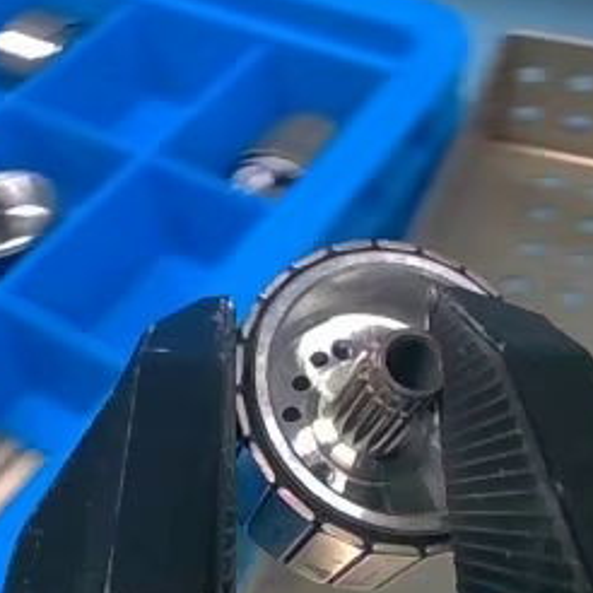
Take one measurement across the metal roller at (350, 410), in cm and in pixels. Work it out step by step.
Physical span ~ 3.7 cm
Edge pixels: (317, 582), (383, 241)
Apparent span = sqrt((383 - 317)**2 + (582 - 241)**2) = 347 px
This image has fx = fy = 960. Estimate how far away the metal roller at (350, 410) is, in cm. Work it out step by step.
Distance = focal length * physical span / apparent span = 960 * 3.7 / 347 = 10.2 cm
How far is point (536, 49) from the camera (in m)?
0.295
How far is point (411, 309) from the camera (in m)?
0.106
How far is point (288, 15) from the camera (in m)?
0.290
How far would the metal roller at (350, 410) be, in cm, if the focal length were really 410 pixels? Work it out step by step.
Distance = focal length * physical span / apparent span = 410 * 3.7 / 347 = 4.4 cm
